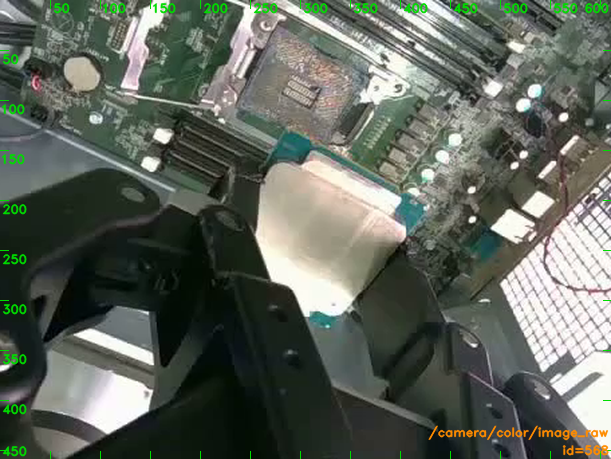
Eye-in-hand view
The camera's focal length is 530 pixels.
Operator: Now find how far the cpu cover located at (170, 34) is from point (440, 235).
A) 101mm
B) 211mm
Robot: B)
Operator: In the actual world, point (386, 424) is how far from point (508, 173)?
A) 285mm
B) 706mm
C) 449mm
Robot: A)
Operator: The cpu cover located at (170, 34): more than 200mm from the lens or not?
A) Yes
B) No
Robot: A)
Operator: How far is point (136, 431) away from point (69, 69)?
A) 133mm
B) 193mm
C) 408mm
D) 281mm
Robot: D)
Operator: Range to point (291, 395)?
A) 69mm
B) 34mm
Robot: A)
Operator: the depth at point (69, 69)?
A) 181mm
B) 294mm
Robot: B)
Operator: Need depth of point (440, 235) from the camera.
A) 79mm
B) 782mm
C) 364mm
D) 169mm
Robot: C)
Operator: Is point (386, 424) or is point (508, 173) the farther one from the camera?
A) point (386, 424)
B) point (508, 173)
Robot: B)
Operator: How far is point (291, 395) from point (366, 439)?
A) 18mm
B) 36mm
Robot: A)
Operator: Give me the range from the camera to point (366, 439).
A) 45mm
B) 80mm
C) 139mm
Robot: B)
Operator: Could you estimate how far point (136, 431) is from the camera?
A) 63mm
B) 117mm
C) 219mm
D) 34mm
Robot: A)
